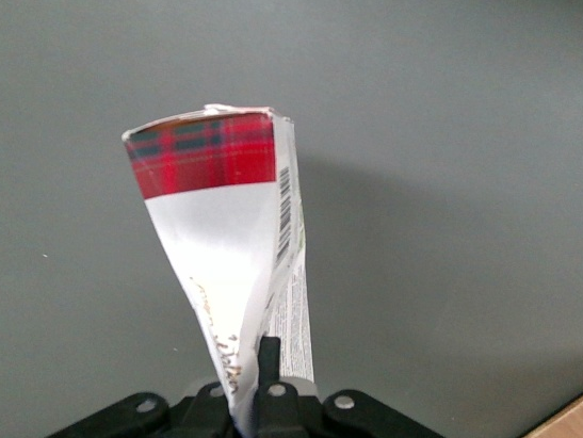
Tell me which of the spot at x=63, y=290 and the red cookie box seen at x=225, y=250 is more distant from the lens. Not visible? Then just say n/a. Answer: spot at x=63, y=290
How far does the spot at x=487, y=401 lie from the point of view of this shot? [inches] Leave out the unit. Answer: 26.2
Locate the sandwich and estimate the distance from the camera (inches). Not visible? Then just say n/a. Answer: n/a
